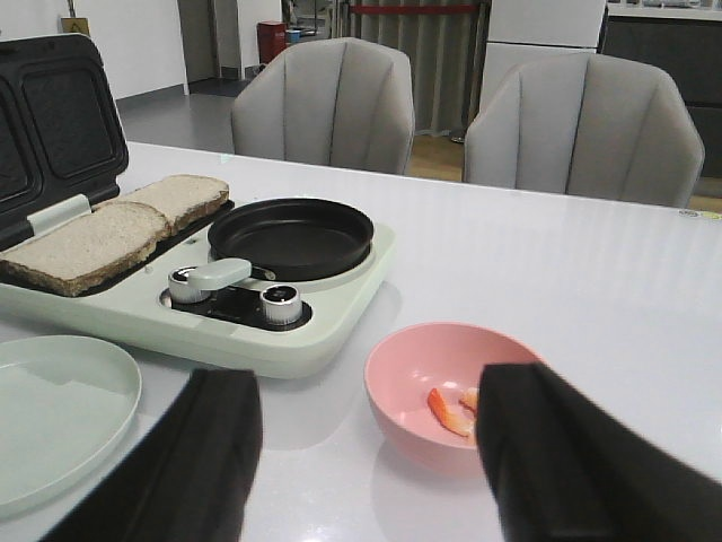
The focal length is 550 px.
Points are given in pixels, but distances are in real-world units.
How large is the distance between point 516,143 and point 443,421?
0.96 meters

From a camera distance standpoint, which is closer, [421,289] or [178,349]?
[178,349]

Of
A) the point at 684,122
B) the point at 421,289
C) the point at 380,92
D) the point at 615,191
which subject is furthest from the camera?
the point at 380,92

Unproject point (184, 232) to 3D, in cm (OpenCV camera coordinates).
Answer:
(-18.2, -2.7, 58.4)

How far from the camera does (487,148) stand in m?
1.21

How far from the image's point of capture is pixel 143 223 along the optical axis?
0.55m

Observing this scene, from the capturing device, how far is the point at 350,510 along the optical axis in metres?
0.35

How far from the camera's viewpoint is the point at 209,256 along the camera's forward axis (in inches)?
21.03

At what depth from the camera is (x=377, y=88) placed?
1326 mm

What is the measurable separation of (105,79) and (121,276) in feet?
0.96

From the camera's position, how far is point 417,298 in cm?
58.5

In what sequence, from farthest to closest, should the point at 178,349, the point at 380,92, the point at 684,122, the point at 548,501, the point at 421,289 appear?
the point at 380,92, the point at 684,122, the point at 421,289, the point at 178,349, the point at 548,501

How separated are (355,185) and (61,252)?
489 millimetres

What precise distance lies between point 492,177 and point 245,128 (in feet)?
2.01

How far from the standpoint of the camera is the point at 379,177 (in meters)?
0.94

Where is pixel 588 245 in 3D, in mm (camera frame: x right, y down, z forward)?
(294, -16, 712)

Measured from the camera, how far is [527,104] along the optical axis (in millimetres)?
1232

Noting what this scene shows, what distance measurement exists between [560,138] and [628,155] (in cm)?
14.5

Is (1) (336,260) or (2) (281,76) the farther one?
(2) (281,76)

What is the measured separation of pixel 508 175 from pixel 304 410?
0.95 m

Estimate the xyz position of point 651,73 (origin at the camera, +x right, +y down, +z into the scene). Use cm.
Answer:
(61.0, -38.2, 116.5)

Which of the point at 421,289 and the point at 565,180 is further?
the point at 565,180

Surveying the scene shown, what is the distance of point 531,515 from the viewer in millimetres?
76
